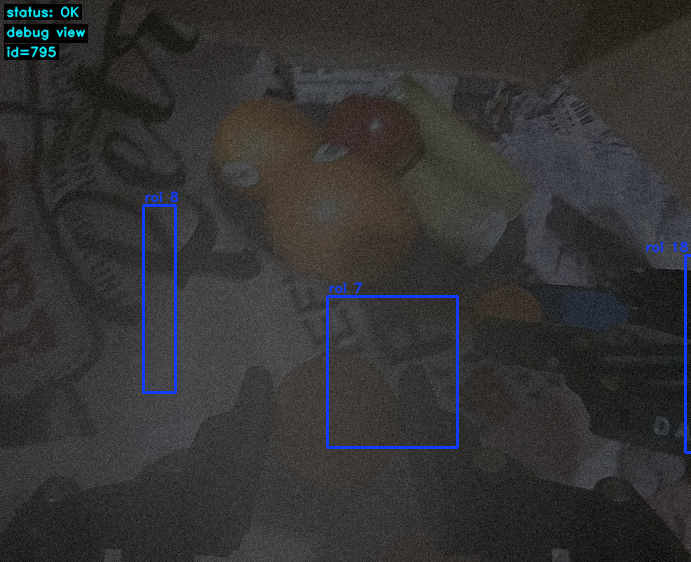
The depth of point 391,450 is 11.1 cm.
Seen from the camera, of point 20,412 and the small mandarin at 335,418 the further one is point 20,412.
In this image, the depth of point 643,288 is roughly 16.2 cm.
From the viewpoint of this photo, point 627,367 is 11.6 cm away.
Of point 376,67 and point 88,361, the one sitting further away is point 376,67.
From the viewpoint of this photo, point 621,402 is 10.1 cm away.
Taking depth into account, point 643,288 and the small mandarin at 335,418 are 15.3 cm apart.
